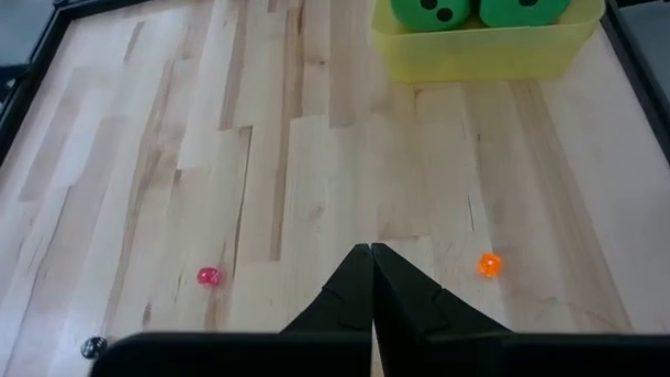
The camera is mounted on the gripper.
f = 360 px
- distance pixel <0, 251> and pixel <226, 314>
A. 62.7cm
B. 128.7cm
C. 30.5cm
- C
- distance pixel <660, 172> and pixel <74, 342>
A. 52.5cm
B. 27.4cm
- A
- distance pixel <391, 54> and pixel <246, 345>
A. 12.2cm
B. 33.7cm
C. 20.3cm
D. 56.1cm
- B
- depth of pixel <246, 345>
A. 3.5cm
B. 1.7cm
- A
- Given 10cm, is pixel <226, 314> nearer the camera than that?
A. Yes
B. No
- B
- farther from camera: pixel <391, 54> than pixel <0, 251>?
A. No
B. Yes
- A
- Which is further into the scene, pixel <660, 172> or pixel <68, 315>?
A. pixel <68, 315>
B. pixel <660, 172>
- A
